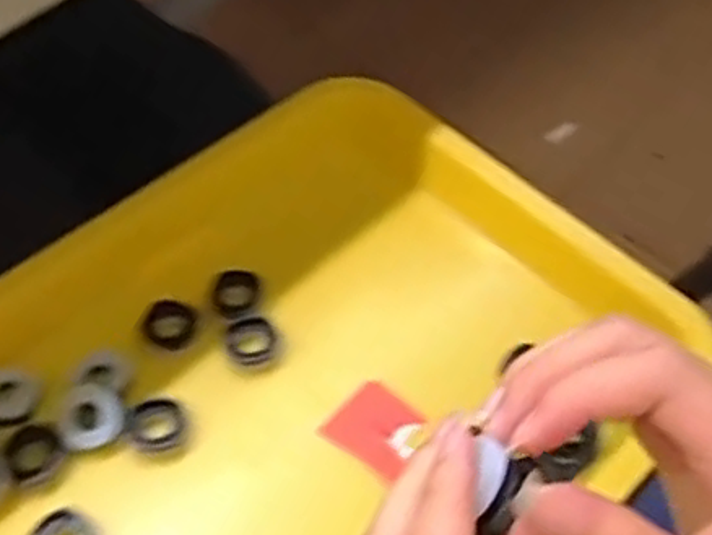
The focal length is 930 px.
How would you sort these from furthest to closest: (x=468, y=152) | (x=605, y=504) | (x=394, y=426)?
(x=468, y=152) → (x=394, y=426) → (x=605, y=504)

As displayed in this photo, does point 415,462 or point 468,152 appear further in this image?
point 468,152

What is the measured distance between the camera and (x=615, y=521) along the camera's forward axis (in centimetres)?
23.1

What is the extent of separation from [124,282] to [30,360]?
5.7 cm

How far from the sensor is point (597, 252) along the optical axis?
45.3 centimetres

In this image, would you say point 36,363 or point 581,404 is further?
point 36,363

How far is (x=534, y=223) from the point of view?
18.45 inches

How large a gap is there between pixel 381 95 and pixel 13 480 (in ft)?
0.880

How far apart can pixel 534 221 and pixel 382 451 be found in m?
0.141

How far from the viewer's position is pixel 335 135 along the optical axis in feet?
1.625

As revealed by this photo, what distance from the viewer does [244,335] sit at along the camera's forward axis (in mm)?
435

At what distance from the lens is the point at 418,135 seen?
0.507m

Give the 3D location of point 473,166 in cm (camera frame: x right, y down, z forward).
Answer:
(6.2, -5.3, 48.4)

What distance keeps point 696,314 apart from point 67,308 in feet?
0.971

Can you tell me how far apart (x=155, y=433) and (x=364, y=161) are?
0.185m

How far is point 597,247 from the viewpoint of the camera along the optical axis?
0.452m

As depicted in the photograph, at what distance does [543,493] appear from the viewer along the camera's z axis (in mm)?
229

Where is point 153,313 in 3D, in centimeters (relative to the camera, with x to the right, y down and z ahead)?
(-9.5, 2.1, 43.6)

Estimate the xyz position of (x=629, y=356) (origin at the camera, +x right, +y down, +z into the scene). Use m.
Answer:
(0.070, 0.023, 0.238)

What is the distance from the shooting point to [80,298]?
44.2cm

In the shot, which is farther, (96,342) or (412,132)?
(412,132)

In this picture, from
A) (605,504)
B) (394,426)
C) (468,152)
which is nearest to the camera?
(605,504)
